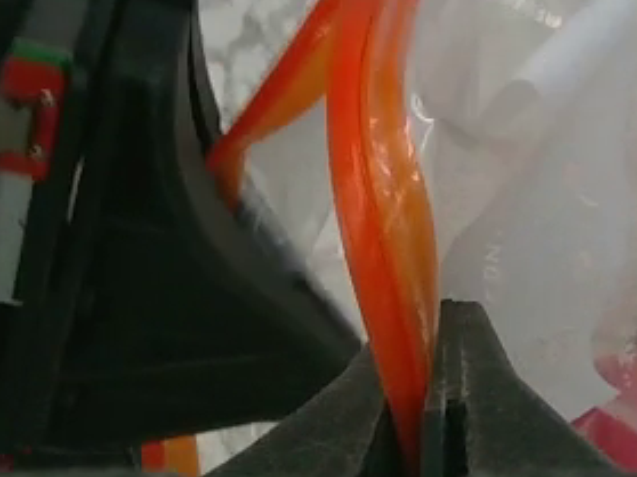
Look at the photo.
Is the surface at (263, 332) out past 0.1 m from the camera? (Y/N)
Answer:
Y
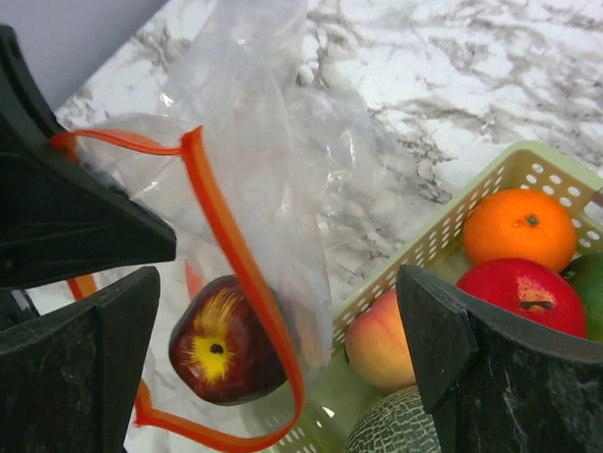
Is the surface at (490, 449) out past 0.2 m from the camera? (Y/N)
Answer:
N
